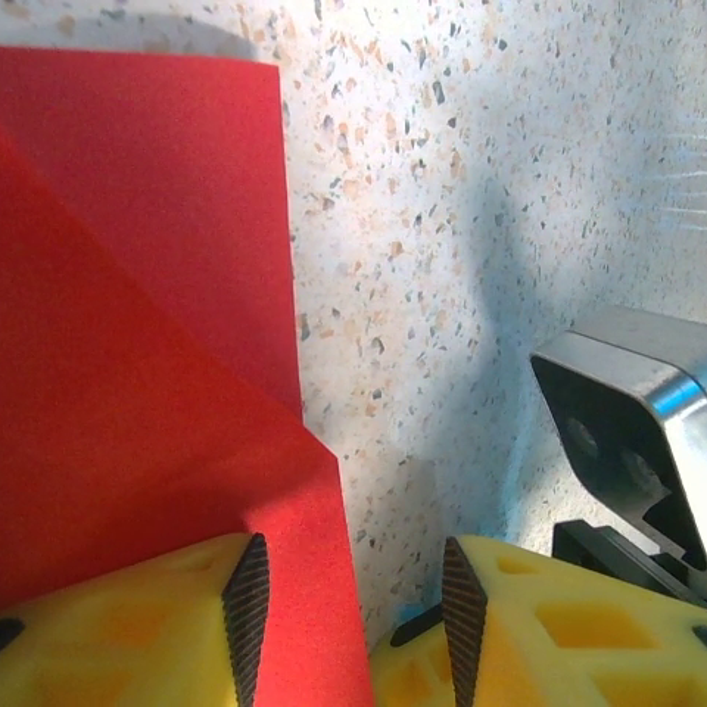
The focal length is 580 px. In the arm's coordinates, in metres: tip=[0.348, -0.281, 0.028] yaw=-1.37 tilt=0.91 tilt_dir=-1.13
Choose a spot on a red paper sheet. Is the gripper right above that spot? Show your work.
Red paper sheet: at (67, 441)
Where the gripper would land: (299, 535)
Error right in the image ≈ -0.036 m
Error up in the image ≈ 0.030 m
Image right, in the arm's axes = (cos(yaw), sin(yaw)) = (cos(-1.37), sin(-1.37)) = (0.199, -0.980)
Image up, in the arm's axes = (-sin(yaw), cos(yaw)) = (0.980, 0.199)
Move = error right * image right + error up * image up = -0.036 * (0.199, -0.980) + 0.030 * (0.980, 0.199) = (0.022, 0.041) m
Goal = tip + move = (0.348, -0.281) + (0.022, 0.041) = (0.370, -0.240) m
Length of the move = sqrt(0.022^2 + 0.041^2) = 0.047 m
Lined up (within 0.02 m)? 0.047 >= 0.02, so no
